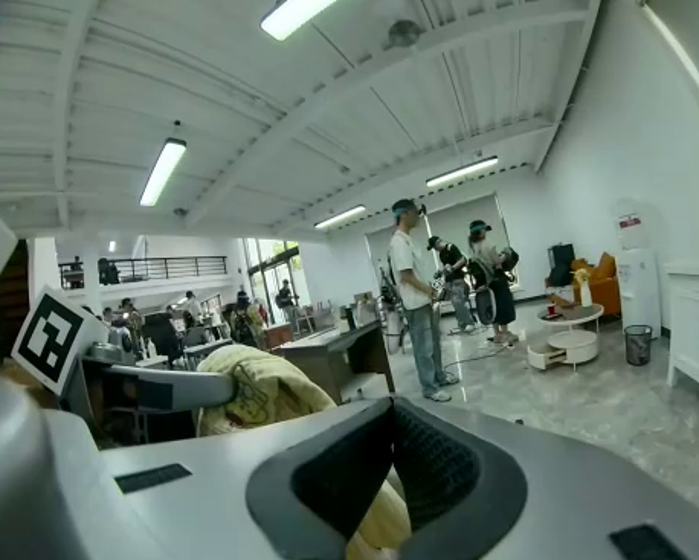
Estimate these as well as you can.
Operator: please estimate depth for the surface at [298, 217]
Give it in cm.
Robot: 451.8
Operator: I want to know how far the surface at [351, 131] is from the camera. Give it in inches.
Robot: 97.9
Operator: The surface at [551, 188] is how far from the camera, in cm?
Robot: 298.1
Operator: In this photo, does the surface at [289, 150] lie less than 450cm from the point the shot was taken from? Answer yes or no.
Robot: Yes.
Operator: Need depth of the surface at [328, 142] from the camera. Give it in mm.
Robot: 2633
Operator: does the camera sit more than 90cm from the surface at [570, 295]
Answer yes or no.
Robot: Yes.
